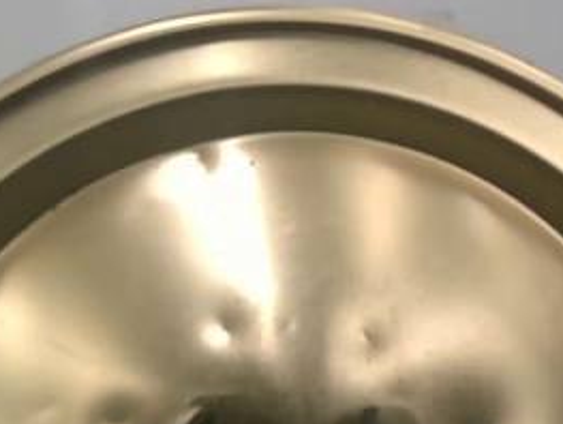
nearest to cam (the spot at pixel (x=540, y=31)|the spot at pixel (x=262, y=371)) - the spot at pixel (x=262, y=371)
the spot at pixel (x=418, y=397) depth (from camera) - 13.1 cm
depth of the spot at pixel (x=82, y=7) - 34.0 cm
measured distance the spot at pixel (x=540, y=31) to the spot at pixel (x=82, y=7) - 18.2 cm
